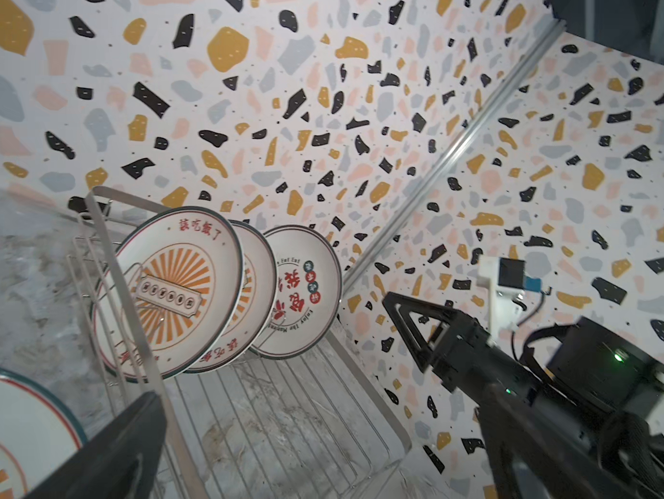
1. How far must the arm move sideways so the gripper is aligned with the dish rack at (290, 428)? Answer in a sentence.
Laterally, the dish rack lies away from the gripper tips by 41 mm left.
2. Relative to the hand, does the top plate at (309, 287) fall on the left or right? Answer in a sentence.
With the gripper as reference, the top plate at (309, 287) sits to the left.
3. how far away is the top plate at (309, 287) from the camera in this shot
Answer in a sentence.
The top plate at (309, 287) sits 514 mm from the camera.
